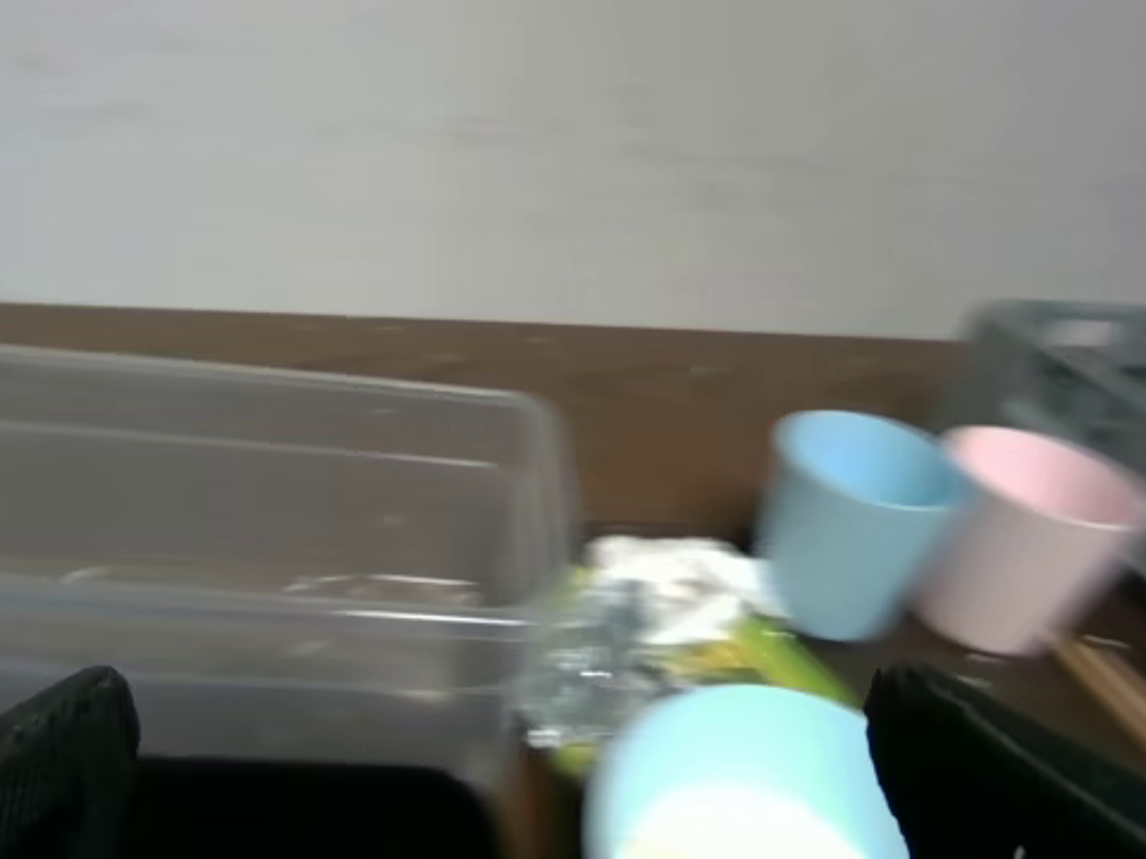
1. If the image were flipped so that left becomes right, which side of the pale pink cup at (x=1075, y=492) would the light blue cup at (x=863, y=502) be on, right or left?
Right.
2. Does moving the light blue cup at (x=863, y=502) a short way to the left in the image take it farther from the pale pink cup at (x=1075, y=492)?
Yes.
